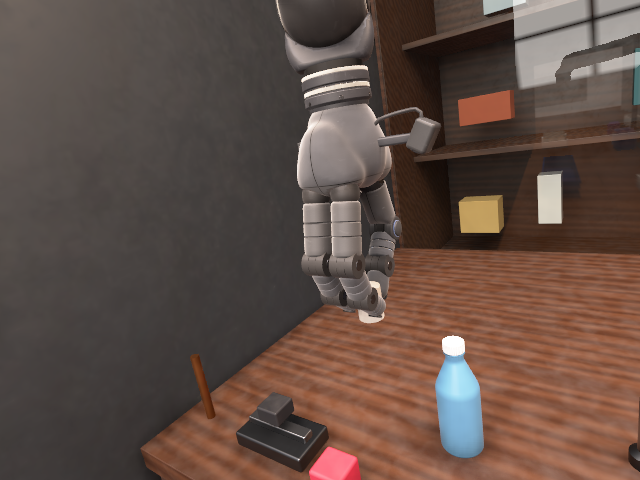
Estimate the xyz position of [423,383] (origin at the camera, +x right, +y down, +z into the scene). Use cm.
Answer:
(22.4, 31.1, 84.8)

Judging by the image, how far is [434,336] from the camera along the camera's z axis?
1.021 m

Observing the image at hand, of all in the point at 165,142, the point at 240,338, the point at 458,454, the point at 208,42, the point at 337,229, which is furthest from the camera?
the point at 240,338

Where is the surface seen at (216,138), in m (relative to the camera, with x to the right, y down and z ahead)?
(-0.251, -0.246, 0.949)

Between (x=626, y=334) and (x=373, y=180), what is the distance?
0.891 meters

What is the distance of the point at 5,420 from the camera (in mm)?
619

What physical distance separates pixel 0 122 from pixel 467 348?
1.018 m

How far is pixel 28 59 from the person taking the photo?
2.092 ft

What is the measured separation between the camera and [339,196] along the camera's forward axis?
1.055 feet

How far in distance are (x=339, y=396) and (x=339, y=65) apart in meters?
0.720

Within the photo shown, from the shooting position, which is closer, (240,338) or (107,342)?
(107,342)

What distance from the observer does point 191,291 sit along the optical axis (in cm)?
89.7

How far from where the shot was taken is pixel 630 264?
123.2 cm

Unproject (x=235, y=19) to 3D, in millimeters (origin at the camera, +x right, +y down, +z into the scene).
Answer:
(-214, -559, 993)

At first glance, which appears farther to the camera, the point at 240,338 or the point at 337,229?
the point at 240,338

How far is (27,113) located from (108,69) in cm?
17.3

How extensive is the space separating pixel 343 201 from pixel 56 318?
0.614 metres

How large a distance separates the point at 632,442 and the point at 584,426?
65mm

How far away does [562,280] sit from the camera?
3.954ft

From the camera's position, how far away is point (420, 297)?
1.258 meters

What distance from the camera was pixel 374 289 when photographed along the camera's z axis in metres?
0.354

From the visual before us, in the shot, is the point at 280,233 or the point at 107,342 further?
the point at 280,233

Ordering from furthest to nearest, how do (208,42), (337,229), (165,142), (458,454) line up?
(208,42)
(165,142)
(458,454)
(337,229)
